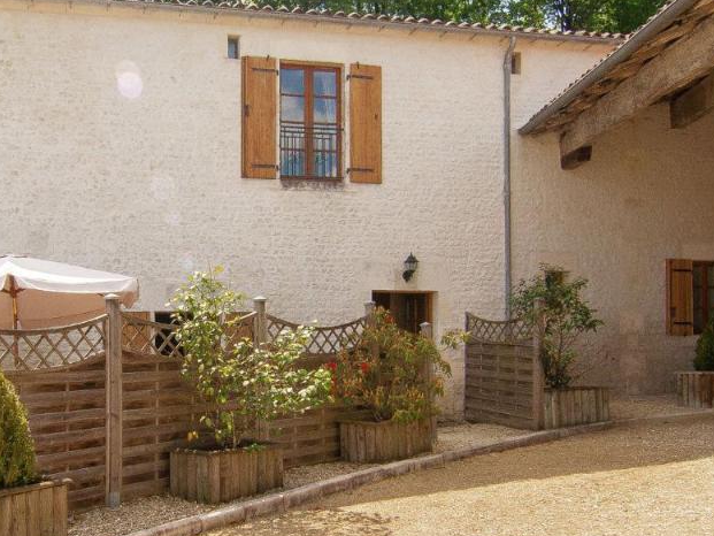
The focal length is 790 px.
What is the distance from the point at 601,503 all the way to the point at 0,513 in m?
4.15

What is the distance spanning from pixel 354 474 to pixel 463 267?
5.05 m

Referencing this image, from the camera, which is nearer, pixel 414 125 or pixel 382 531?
pixel 382 531

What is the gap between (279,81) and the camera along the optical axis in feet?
35.1

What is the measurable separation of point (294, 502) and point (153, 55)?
6413 mm

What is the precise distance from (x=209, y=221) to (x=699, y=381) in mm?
6785

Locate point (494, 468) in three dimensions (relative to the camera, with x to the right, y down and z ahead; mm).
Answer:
(1261, 1855, 7307)

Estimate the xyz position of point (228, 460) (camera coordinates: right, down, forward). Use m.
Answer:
(-0.99, 1.48, 5.97)

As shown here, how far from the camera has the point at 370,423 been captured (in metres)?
7.62

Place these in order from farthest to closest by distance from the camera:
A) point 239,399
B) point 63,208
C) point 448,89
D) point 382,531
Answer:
point 448,89, point 63,208, point 239,399, point 382,531

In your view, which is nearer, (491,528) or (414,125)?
(491,528)

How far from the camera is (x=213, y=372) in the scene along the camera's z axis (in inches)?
244

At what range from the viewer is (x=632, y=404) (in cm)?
1113

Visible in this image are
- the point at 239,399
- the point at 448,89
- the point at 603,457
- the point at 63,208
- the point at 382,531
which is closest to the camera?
the point at 382,531

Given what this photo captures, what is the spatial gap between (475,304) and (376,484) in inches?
194

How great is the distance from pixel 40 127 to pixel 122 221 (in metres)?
1.49

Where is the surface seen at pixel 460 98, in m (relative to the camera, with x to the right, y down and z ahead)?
(1.41, -2.34, 11.42)

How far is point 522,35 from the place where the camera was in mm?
11625

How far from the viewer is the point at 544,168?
11907 millimetres

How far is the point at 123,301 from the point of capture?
7.74 meters

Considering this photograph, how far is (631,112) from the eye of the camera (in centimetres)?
995

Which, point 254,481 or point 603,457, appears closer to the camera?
point 254,481

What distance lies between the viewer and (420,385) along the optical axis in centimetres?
791
